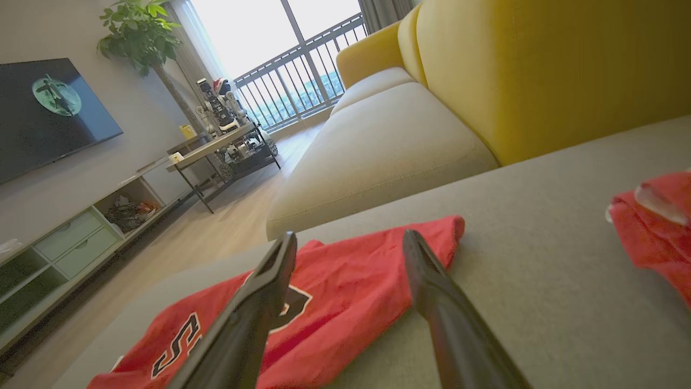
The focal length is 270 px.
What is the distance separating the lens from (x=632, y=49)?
314 mm

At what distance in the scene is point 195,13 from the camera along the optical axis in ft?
9.181

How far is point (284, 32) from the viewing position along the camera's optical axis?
2856 millimetres

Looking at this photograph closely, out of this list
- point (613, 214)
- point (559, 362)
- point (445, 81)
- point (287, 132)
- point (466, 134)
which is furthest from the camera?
point (287, 132)

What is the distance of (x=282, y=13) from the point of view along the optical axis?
2772mm

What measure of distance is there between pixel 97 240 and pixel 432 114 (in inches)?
83.16

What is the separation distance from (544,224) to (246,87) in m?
3.466

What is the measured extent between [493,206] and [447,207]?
0.169 feet

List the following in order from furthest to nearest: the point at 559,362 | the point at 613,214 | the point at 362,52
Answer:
the point at 362,52, the point at 613,214, the point at 559,362

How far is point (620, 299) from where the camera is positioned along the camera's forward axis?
0.163 m

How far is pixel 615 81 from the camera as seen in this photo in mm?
340

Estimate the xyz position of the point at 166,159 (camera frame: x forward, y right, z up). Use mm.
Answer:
(2226, -1510, 275)

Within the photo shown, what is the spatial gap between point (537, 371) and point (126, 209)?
2.560m

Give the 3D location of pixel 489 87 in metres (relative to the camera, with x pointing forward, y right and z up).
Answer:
(0.462, 0.252, 0.182)

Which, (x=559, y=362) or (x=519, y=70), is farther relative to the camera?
(x=519, y=70)

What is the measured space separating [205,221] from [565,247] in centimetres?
198.4

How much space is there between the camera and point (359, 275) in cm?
27.0

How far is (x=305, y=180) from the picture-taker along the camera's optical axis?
0.730 meters

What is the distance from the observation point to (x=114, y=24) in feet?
7.427

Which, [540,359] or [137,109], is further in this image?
[137,109]

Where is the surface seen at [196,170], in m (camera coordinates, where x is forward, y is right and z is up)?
(2.475, -1.381, 0.199)

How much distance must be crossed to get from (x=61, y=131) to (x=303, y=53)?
7.150ft
